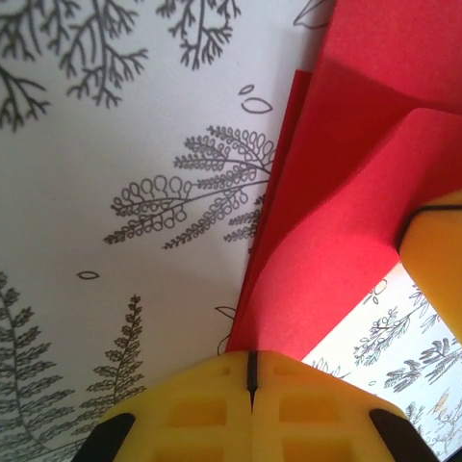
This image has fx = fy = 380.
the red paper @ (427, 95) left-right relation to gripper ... right
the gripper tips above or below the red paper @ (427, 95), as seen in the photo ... below
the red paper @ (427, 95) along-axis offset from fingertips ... 19 millimetres
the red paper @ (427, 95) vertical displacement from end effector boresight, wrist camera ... 63 millimetres up
